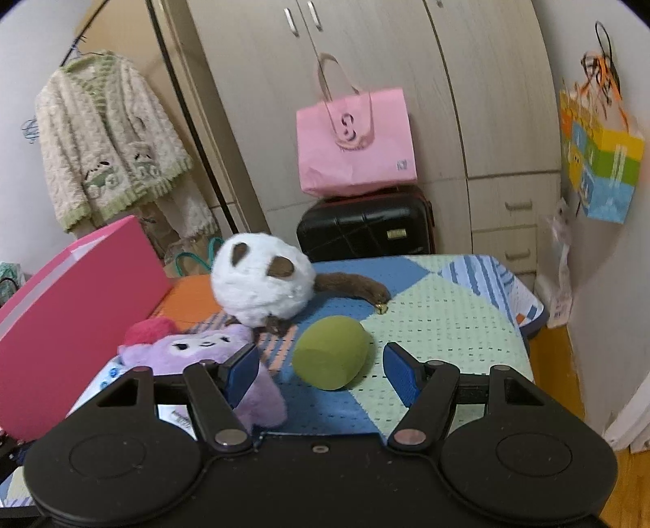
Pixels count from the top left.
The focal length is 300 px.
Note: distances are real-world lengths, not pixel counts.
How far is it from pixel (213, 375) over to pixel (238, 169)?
122.7 centimetres

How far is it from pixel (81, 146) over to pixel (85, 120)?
9.9 centimetres

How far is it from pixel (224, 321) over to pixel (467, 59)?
88.8 centimetres

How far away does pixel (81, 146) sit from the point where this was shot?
69.7 centimetres

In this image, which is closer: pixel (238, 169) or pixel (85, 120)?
pixel (85, 120)

